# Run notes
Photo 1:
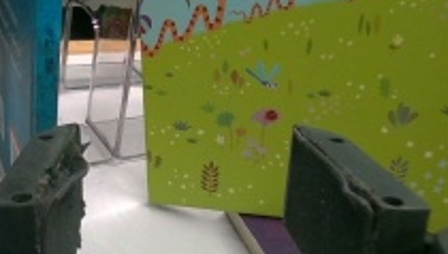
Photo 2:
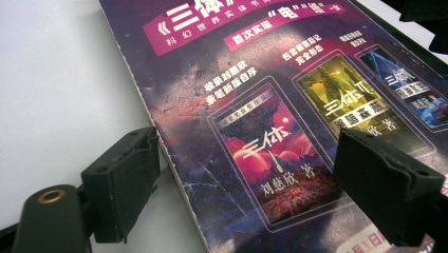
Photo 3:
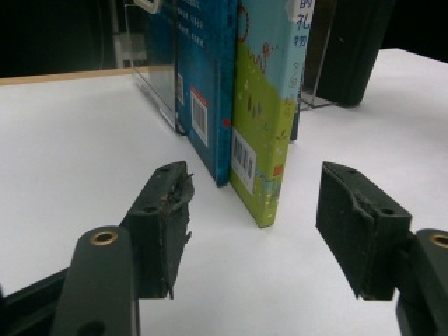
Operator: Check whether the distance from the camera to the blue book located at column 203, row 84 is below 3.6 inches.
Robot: no
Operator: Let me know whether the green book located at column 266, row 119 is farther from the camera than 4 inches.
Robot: yes
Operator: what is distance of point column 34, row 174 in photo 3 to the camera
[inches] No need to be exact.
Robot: 10 inches
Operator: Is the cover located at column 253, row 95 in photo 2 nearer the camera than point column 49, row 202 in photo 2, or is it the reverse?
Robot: point column 49, row 202 in photo 2
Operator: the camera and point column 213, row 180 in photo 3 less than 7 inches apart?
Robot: no
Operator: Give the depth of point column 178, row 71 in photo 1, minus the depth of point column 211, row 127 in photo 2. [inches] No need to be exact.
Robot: 5 inches
